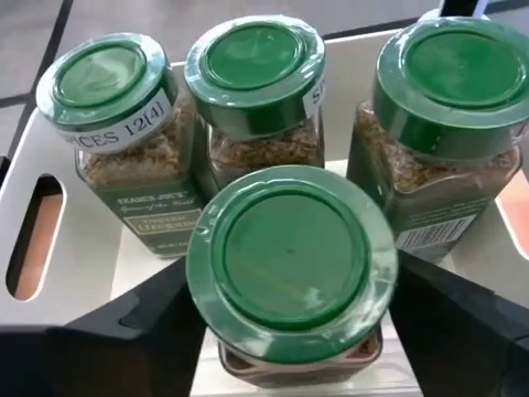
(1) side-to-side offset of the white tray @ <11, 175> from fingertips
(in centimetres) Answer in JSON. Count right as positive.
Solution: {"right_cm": -11.0}
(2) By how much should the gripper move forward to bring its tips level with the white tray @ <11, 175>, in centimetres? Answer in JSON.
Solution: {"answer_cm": 4.2}
